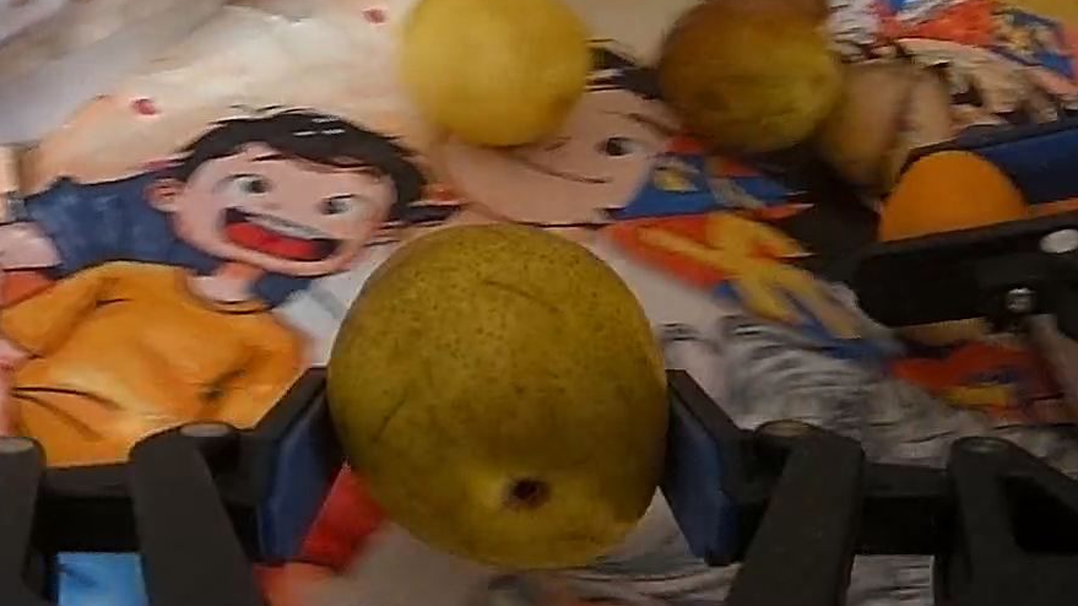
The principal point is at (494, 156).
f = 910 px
(1) Tell me the coordinates of the pear in the camera's frame of reference, where the axes are x forward, y left, z up, in inches.
Solution: (4.5, 0.0, -1.1)
